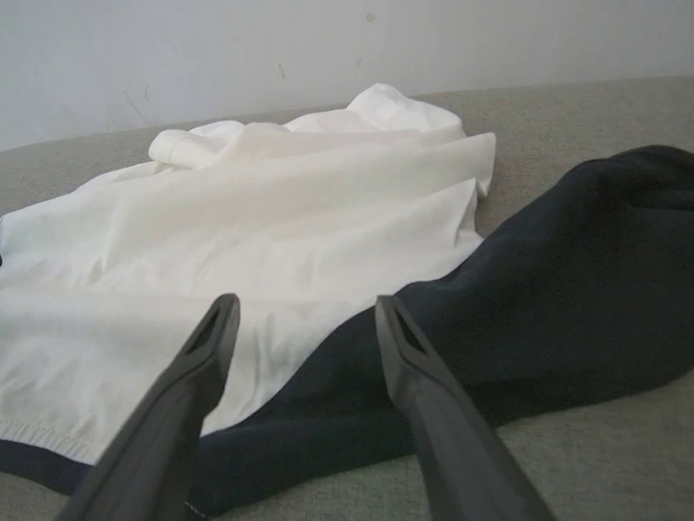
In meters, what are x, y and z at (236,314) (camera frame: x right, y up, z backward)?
(-0.032, -0.015, -0.099)

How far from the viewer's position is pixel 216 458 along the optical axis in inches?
5.49

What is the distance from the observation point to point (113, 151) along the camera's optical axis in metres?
0.37

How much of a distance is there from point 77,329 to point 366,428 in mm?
177

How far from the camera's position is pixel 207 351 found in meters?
0.08

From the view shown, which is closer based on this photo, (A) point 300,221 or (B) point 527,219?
(B) point 527,219

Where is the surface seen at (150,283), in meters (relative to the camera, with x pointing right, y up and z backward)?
(-0.122, -0.014, -0.209)

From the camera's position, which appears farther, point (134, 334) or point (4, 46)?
point (4, 46)

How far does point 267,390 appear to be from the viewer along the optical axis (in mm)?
159

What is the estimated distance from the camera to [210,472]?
138 mm

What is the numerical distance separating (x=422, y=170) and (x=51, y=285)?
249mm

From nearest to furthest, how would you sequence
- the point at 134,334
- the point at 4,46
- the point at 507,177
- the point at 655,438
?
the point at 655,438
the point at 134,334
the point at 507,177
the point at 4,46

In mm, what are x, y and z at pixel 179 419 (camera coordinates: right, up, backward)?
(-32, -30, -65)

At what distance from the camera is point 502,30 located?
0.42 meters

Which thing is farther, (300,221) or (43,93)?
(43,93)

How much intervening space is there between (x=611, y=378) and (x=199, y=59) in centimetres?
56.2

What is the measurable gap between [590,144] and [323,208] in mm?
195

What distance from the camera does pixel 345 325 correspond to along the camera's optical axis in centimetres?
15.0

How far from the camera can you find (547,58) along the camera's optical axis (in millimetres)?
437

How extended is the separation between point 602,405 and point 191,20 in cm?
56.4

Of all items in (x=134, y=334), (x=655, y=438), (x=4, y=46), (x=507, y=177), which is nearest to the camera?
(x=655, y=438)

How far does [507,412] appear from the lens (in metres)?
0.15

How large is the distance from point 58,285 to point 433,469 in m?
0.25
